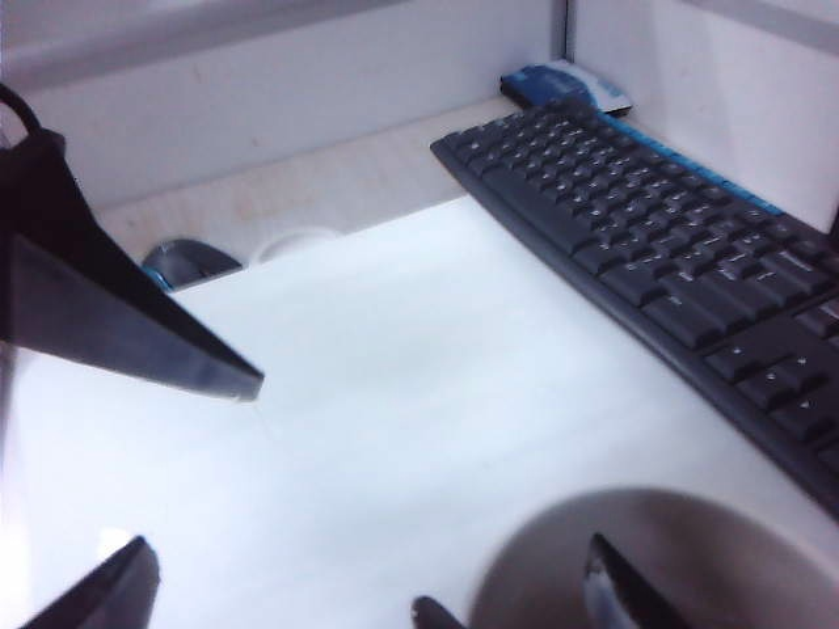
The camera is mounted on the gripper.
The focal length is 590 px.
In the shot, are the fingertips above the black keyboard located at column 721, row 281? no
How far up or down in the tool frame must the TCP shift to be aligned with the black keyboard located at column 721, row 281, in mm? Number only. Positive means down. 74
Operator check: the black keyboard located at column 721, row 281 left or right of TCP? right
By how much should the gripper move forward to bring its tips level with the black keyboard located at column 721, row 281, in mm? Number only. 228
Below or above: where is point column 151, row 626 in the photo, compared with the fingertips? below
